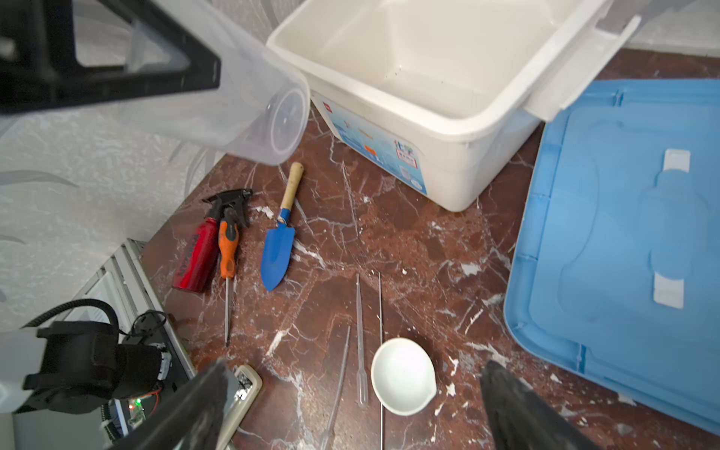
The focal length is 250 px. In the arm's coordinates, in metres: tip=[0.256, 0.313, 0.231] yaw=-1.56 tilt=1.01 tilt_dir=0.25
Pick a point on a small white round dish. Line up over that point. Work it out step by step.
Small white round dish: at (401, 371)
Spot straight below the gripper: (418, 372)
Error right in the picture ≈ -0.018 m
Error up in the picture ≈ 0.002 m
Picture right, in the arm's axes = (cos(yaw), sin(yaw)) = (cos(-1.56), sin(-1.56)) = (0.011, -1.000)
Picture up, in the arm's axes = (-sin(yaw), cos(yaw)) = (1.000, 0.011)
Move = error right × picture right + error up × picture up = -0.018 × (0.011, -1.000) + 0.002 × (1.000, 0.011) = (0.002, 0.018) m
New position = tip + move = (0.256, 0.313) + (0.002, 0.018) = (0.258, 0.331) m
Length of the move = √(0.002² + 0.018²) = 0.018 m
Lined up before the move (within 0.02 m)? 0.018 < 0.02, so yes
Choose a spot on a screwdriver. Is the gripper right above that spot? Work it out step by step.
Screwdriver: at (228, 236)
Spot straight below the gripper: (418, 372)
Error right in the picture ≈ -0.288 m
Error up in the picture ≈ 0.192 m
Picture right, in the arm's axes = (cos(yaw), sin(yaw)) = (cos(-1.56), sin(-1.56)) = (0.011, -1.000)
Picture up, in the arm's axes = (-sin(yaw), cos(yaw)) = (1.000, 0.011)
Move = error right × picture right + error up × picture up = -0.288 × (0.011, -1.000) + 0.192 × (1.000, 0.011) = (0.189, 0.290) m
New position = tip + move = (0.256, 0.313) + (0.189, 0.290) = (0.445, 0.603) m
Length of the move = √(0.189² + 0.290²) = 0.346 m
Lined up (within 0.02 m)? 0.346 ≥ 0.02, so no
